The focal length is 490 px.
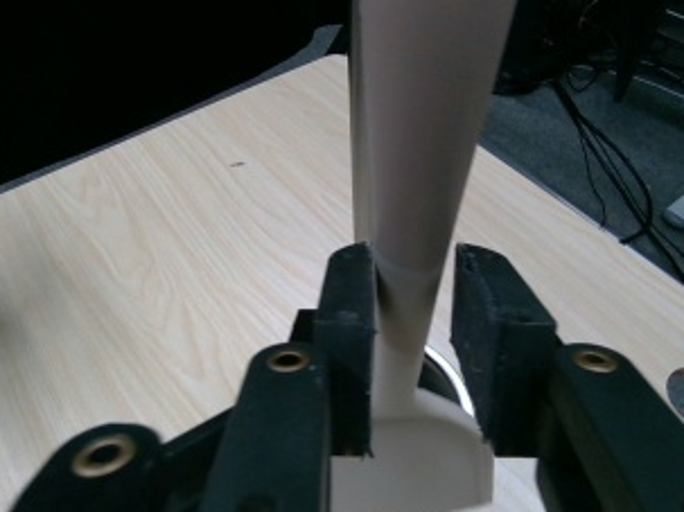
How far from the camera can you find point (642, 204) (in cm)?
129.7

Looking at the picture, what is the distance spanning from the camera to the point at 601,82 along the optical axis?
1.63m

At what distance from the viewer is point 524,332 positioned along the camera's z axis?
71mm

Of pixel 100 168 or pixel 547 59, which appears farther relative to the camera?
pixel 547 59

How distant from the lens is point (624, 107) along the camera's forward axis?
1550mm

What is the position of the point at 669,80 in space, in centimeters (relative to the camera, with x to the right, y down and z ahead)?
(114.4, -61.6, 163.5)

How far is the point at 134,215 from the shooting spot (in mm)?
479

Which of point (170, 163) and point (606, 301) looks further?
point (170, 163)

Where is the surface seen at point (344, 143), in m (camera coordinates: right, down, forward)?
(0.003, -0.121, 0.530)

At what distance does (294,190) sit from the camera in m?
0.49

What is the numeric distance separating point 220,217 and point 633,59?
153.2 cm

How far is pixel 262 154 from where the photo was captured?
525 mm

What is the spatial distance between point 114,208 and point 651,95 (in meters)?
1.75

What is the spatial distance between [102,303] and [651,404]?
43.3 cm

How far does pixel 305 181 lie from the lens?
19.59 inches

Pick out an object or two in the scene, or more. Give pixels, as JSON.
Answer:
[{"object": "spatula handle", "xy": [425, 120]}]

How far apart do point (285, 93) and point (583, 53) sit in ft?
5.14

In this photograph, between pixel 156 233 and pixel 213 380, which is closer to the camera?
pixel 213 380
